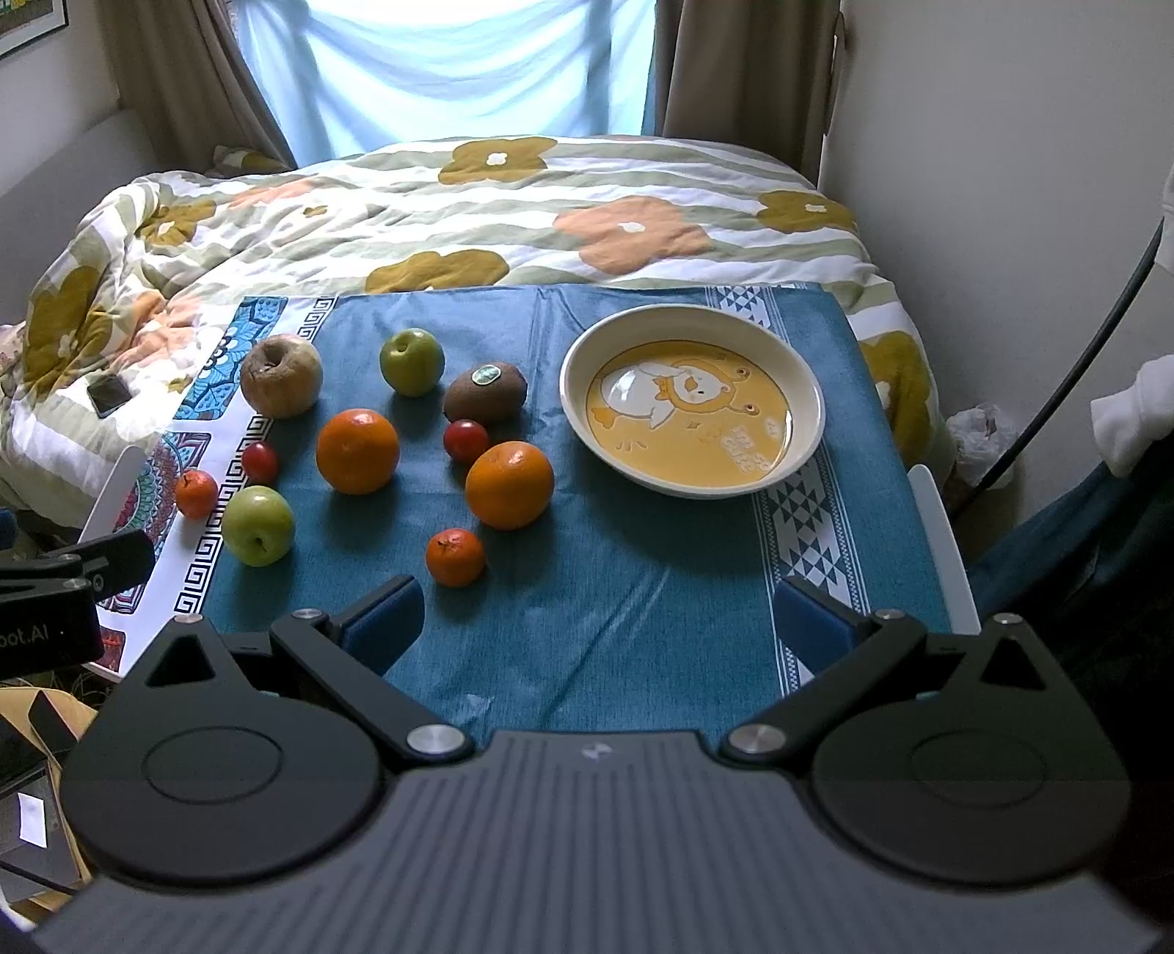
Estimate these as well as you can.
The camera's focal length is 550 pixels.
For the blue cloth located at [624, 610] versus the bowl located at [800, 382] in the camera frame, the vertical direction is down.
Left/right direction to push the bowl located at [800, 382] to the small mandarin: left.
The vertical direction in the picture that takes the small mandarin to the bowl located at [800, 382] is up.
